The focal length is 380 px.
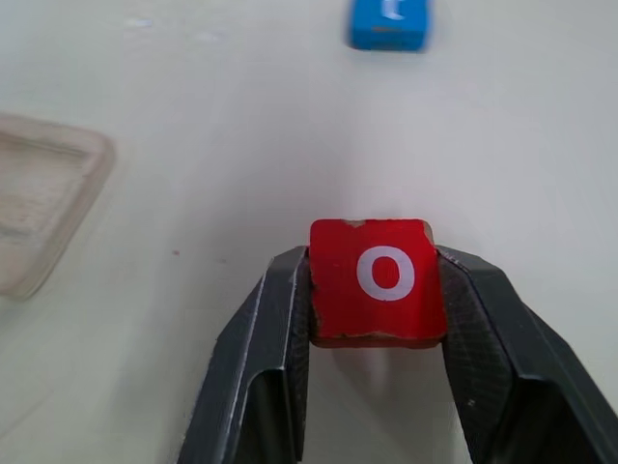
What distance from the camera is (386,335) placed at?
0.085 metres

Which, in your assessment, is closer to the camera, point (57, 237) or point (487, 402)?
point (487, 402)

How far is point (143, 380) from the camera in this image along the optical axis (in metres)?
0.101

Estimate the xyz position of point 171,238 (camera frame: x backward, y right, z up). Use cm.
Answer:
(-12.2, -4.3, -0.2)

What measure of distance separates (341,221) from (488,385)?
52 mm

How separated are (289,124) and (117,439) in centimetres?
11.2

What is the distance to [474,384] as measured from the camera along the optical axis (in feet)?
0.231

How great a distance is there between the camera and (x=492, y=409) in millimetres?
64

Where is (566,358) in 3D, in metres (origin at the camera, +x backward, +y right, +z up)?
(-0.061, 0.042, -0.020)

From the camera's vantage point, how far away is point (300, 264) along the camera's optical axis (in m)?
0.089

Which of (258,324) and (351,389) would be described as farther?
(351,389)

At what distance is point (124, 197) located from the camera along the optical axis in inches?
5.09

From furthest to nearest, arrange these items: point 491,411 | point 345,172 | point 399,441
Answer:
1. point 345,172
2. point 399,441
3. point 491,411

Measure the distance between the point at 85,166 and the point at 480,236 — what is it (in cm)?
13.5

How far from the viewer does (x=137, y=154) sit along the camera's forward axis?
0.450 feet

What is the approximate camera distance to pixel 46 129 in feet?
0.455

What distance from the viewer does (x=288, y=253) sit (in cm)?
9.7

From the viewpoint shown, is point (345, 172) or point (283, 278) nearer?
point (283, 278)

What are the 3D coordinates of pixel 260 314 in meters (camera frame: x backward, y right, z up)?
(-0.071, -0.008, -0.015)

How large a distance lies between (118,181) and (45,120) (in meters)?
0.043

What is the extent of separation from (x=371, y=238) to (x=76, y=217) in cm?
9.6

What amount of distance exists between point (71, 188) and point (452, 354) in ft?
0.416

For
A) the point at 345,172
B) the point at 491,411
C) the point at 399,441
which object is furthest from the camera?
the point at 345,172
